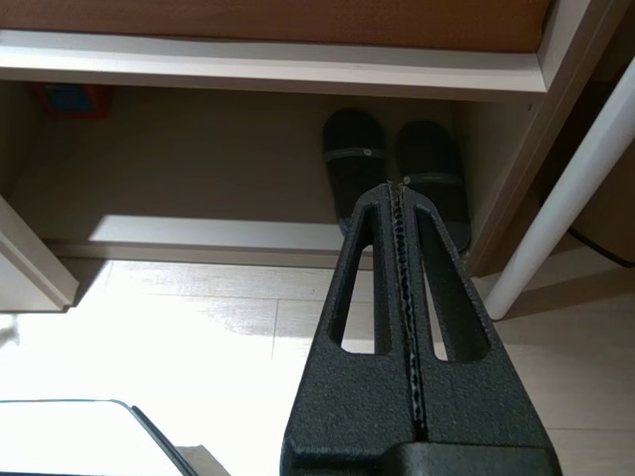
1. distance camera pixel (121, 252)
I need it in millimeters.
Approx. 877 millimeters
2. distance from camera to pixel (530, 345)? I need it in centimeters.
Approx. 81.4 centimeters
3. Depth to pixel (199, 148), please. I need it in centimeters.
Approx. 93.5 centimeters
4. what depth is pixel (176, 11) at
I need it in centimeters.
Approx. 52.7 centimeters
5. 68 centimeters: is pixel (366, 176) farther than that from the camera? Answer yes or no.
Yes
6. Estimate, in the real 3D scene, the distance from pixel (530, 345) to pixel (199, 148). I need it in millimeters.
Approx. 670 millimeters
